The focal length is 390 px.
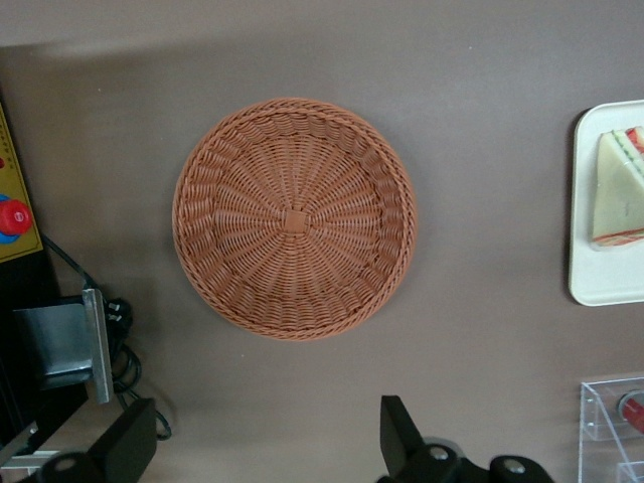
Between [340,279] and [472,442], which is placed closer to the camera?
[340,279]

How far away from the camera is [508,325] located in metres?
0.55

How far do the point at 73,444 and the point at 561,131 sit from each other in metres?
0.83

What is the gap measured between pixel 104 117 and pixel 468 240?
0.50 meters

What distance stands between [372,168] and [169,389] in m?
0.43

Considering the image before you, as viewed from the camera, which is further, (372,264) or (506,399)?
(506,399)

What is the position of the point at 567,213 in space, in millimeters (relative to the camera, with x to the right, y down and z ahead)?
(322, -44, 515)

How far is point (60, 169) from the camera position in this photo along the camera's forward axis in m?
0.51

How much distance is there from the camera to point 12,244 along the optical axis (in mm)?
471

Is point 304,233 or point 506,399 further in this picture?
point 506,399

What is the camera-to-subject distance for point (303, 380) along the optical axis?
1.870 feet

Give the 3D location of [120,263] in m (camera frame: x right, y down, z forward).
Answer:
(-0.281, 0.023, 0.533)

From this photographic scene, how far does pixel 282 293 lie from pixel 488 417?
363 mm

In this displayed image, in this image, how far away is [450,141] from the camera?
0.49 metres

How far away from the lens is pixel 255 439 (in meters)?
0.59

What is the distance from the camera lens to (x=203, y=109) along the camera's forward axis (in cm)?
48.8

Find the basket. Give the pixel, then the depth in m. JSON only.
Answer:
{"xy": [294, 217], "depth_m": 0.503}

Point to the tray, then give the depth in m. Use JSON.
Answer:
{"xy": [594, 283], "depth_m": 0.531}

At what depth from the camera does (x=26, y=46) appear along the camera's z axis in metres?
0.47
